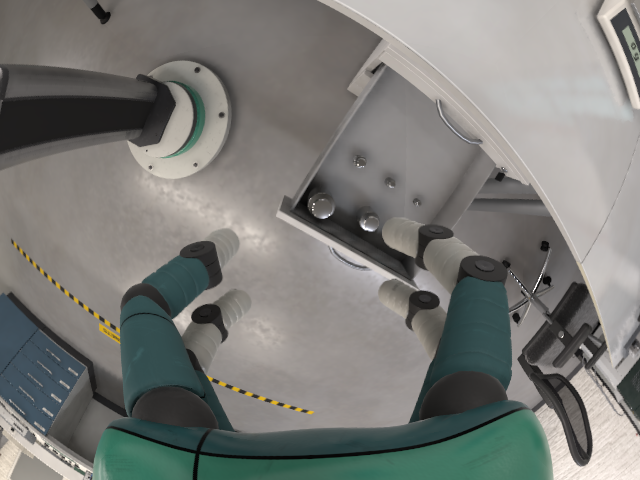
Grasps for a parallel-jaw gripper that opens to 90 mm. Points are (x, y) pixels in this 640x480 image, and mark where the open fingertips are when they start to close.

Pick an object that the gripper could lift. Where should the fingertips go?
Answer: [[356, 226], [379, 211]]

